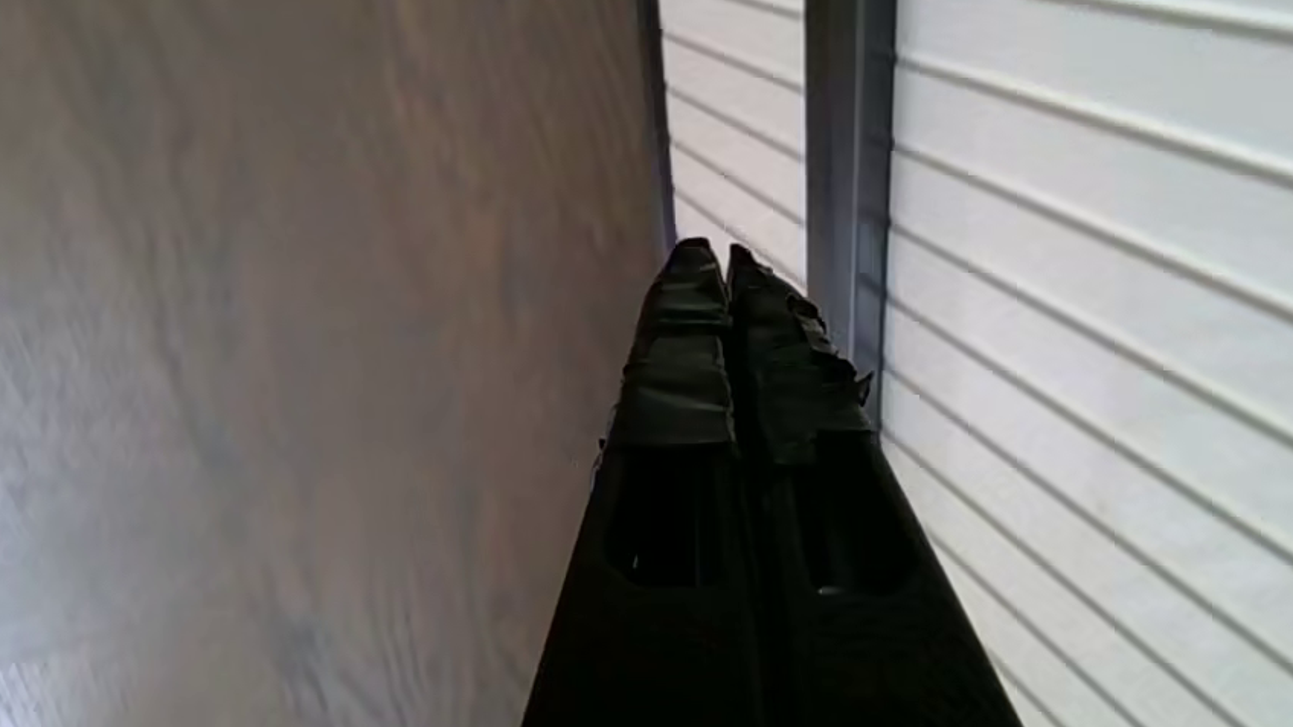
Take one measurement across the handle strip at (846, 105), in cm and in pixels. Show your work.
Actual size ≈ 2.2 cm
Edges: (807, 105), (892, 105)
Size in pixels = 892 − 807 = 85 px
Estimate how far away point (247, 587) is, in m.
0.538
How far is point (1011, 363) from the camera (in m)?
0.222
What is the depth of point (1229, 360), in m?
0.169
